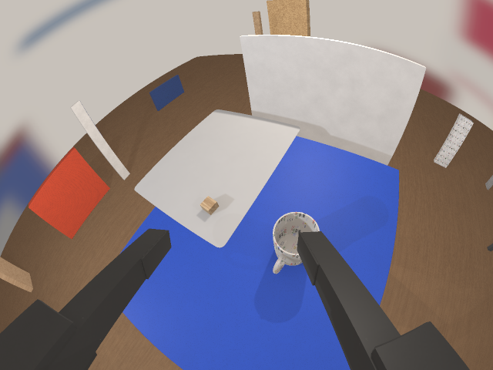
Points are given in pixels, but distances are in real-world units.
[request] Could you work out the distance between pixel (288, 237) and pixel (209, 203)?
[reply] around 20.4 cm
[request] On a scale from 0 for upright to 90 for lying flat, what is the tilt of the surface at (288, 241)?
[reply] around 90°
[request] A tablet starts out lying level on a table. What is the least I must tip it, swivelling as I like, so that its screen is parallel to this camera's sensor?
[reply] around 38°
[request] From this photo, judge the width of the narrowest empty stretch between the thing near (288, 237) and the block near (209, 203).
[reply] around 17.1 cm
